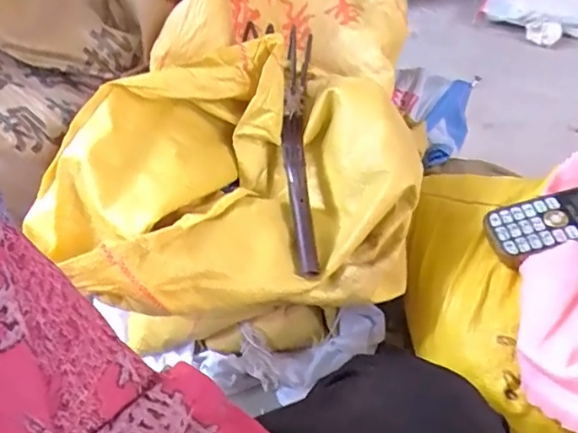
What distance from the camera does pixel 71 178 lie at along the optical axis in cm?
44.2

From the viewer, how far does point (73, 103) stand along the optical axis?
528 millimetres

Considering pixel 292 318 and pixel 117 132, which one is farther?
pixel 292 318

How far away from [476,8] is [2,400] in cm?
145.4

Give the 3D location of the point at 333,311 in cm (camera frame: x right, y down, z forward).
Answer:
(4.8, 10.1, 54.9)

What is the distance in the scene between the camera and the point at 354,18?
0.62 metres

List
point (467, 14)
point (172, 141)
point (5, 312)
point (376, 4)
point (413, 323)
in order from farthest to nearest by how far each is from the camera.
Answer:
1. point (467, 14)
2. point (376, 4)
3. point (413, 323)
4. point (172, 141)
5. point (5, 312)

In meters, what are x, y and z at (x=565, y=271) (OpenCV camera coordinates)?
(0.230, 0.046, 0.428)

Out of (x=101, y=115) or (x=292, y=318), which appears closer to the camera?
(x=101, y=115)

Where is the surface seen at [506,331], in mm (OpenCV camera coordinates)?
(177, 94, 419)

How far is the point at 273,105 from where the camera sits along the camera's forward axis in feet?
1.54

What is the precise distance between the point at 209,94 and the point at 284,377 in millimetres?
297

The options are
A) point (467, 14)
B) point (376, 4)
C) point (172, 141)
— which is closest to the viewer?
point (172, 141)

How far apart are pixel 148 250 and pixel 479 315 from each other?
27.7 centimetres

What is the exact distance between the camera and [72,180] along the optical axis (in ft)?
1.46

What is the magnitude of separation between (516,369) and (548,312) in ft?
0.17

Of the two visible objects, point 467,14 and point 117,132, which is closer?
point 117,132

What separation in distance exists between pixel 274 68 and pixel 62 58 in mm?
230

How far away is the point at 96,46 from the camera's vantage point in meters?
0.57

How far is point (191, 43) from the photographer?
0.50m

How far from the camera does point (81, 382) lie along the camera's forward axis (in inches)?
9.91

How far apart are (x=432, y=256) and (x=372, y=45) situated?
24.9 cm

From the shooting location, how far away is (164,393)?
0.28 metres
